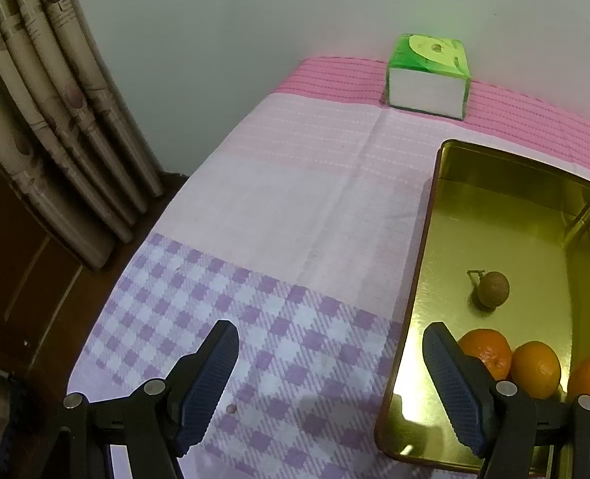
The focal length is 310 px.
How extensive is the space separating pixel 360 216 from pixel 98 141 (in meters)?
0.886

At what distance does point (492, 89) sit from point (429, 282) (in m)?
0.342

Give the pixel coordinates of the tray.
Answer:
(428, 255)

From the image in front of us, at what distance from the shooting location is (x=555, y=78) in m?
0.275

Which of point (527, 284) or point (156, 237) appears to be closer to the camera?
point (527, 284)

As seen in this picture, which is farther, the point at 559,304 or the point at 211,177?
the point at 211,177

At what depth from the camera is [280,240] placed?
0.250 meters

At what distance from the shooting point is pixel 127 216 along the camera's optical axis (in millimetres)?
960

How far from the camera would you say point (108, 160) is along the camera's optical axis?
823mm

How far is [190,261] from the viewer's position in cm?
25.5

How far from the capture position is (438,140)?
29.1 cm

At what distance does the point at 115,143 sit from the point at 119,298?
2.699 ft

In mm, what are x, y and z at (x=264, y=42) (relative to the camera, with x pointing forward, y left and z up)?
(471, 64, 355)

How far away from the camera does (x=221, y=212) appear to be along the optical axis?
0.280 m

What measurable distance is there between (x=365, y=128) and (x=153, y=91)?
671 mm

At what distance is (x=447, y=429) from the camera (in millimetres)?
147

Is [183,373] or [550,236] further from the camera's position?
[550,236]

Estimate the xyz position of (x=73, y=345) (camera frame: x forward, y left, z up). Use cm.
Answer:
(84.0, 80.7, -36.6)
